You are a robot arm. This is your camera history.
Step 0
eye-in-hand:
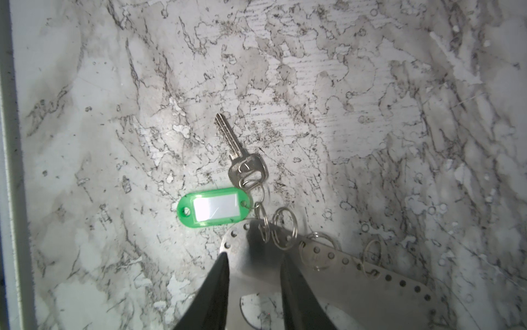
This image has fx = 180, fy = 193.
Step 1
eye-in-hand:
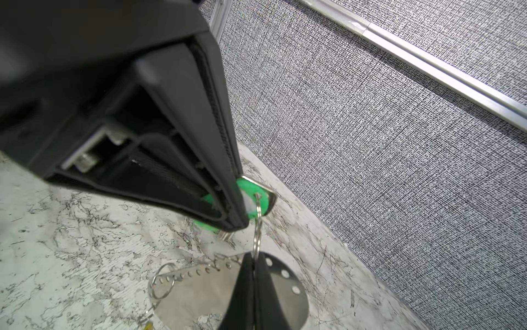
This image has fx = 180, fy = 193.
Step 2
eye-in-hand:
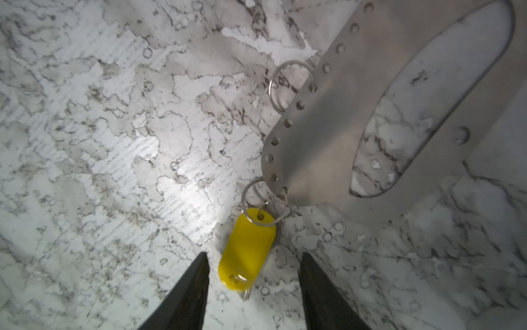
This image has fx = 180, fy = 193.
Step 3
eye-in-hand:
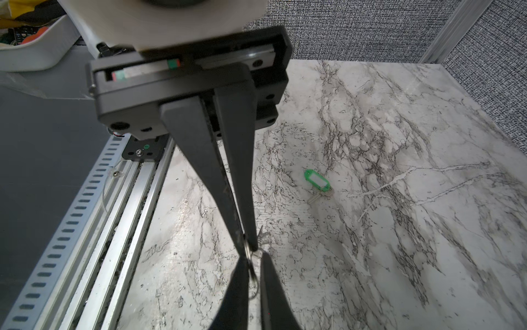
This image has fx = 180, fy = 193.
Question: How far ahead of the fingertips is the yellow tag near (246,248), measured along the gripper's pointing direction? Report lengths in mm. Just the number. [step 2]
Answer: 6

